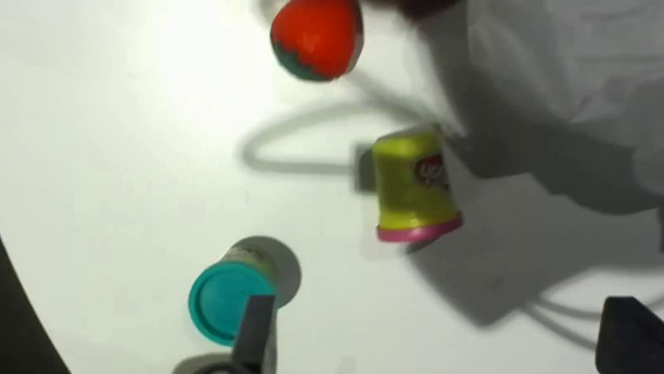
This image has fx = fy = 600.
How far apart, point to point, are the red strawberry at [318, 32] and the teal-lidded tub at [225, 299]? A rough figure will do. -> The teal-lidded tub at [225, 299] lies at a distance from the red strawberry at [318, 32] of about 0.15 meters.
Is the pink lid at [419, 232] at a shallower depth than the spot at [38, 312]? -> yes
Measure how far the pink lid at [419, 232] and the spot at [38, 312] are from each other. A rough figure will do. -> distance from the pink lid at [419, 232] to the spot at [38, 312] is roughly 0.27 meters
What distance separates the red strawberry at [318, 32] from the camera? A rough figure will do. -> Relative to the camera, the red strawberry at [318, 32] sits at a depth of 0.30 meters.
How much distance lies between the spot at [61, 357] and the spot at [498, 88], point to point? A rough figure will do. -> distance from the spot at [61, 357] to the spot at [498, 88] is roughly 0.35 meters
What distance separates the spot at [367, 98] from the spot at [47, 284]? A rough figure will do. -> In the real scene, the spot at [367, 98] and the spot at [47, 284] are separated by 0.25 meters, point to point.
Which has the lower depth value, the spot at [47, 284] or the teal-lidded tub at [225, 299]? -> When the spot at [47, 284] and the teal-lidded tub at [225, 299] are compared by distance to the camera, the closer is the teal-lidded tub at [225, 299].
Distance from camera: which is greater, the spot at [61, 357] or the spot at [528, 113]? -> Comparing the spot at [528, 113] and the spot at [61, 357], the more distant object is the spot at [61, 357].
